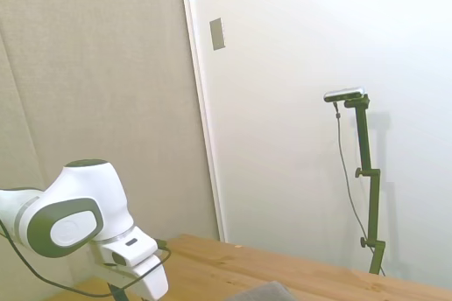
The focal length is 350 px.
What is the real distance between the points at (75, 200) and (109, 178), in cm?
6.9
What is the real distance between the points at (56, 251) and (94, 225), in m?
0.065
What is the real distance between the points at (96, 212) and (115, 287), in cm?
22.3
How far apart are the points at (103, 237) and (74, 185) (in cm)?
10.4
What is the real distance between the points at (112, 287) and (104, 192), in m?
0.242
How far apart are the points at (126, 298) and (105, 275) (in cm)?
7.4
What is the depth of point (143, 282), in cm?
59.2
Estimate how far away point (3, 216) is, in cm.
55.7
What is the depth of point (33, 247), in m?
0.515
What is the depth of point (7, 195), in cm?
56.7
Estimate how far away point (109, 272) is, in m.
0.672
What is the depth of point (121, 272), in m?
0.645
